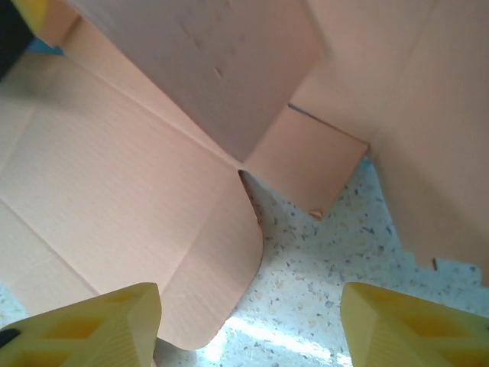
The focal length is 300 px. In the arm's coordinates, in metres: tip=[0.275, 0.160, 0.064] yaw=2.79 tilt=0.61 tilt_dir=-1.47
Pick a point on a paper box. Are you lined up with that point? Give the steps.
Paper box: pixel (131, 207)
Going straight down, the gripper lands at: (280, 267)
Error right in the image ≈ -0.084 m
Error up in the image ≈ 0.029 m
Image right, in the arm's axes = (cos(yaw), sin(yaw)) = (cos(2.79), sin(2.79)) = (-0.939, 0.344)
Image up, in the arm's axes = (-sin(yaw), cos(yaw)) = (-0.344, -0.939)
Move = error right * image right + error up * image up = -0.084 * (-0.939, 0.344) + 0.029 * (-0.344, -0.939) = (0.069, -0.056) m
New position = tip + move = (0.275, 0.160) + (0.069, -0.056) = (0.344, 0.104) m
Distance to move = sqrt(0.069^2 + (-0.056)^2) = 0.089 m
Lined up (within 0.02 m)? 0.089 >= 0.02, so no
